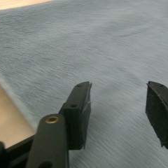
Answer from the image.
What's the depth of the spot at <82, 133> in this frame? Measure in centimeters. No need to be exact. 8 centimeters.
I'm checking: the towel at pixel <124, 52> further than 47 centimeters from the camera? No.
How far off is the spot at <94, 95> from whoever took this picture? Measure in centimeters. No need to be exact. 16 centimeters.
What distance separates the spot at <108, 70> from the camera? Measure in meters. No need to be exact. 0.18 meters.
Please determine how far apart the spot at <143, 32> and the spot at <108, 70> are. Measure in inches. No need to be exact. 4 inches.
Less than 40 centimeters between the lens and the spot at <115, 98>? Yes.
